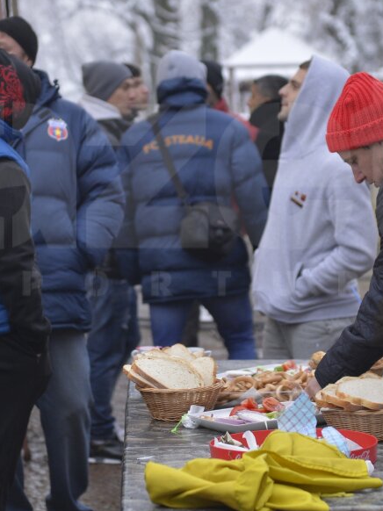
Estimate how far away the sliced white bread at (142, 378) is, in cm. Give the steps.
Edge pixels: (124, 365), (155, 388)
Physical size ≈ 13.1 cm
Size in pixels = √((155 − 124)² + (388 − 365)²) = 39 px
Focal length ≈ 1100 px
Depth = focal length × physical size ÷ size in pixels = 1100 × 13.1 ÷ 39 = 369.5 cm
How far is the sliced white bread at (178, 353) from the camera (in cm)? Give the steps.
Edge pixels: (161, 349), (193, 354)
Physical size ≈ 12.4 cm
Size in pixels = √((193 − 161)² + (354 − 349)²) = 32 px
Depth = focal length × physical size ÷ size in pixels = 1100 × 12.4 ÷ 32 = 426.2 cm
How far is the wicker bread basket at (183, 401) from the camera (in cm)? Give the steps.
Edge pixels: (135, 387), (224, 385)
Physical size ≈ 29.7 cm
Size in pixels = √((224 − 135)² + (387 − 385)²) = 89 px
Depth = focal length × physical size ÷ size in pixels = 1100 × 29.7 ÷ 89 = 367.1 cm
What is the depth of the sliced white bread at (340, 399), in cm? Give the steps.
Edge pixels: (313, 398), (359, 401)
Physical size ≈ 14.3 cm
Size in pixels = √((359 − 313)² + (401 − 398)²) = 46 px
Depth = focal length × physical size ÷ size in pixels = 1100 × 14.3 ÷ 46 = 342.0 cm
